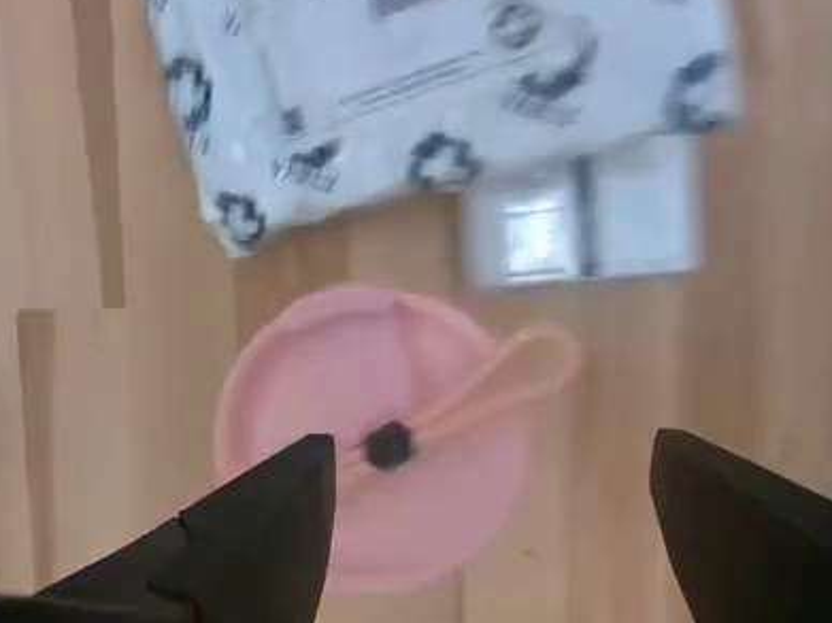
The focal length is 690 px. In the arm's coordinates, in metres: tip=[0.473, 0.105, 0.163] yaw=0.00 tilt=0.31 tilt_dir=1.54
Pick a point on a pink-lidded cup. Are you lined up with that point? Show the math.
Pink-lidded cup: pixel (369, 441)
Where the gripper would land: (466, 390)
Gap right in the image ≈ -0.026 m
Gap up in the image ≈ -0.013 m
Image right, in the arm's axes = (cos(yaw), sin(yaw)) = (cos(0.00), sin(0.00)) = (1.000, 0.000)
Image up, in the arm's axes = (-sin(yaw), cos(yaw)) = (0.000, 1.000)
Move = gap right × image right + gap up × image up = -0.026 × (1.000, 0.000) + (-0.013) × (0.000, 1.000) = (-0.026, -0.013) m
Goal = tip + move = (0.473, 0.105) + (-0.026, -0.013) = (0.447, 0.092) m
Distance to move = √((-0.026)² + (-0.013)²) = 0.029 m
Lined up (within 0.02 m)? 0.029 ≥ 0.02, so no
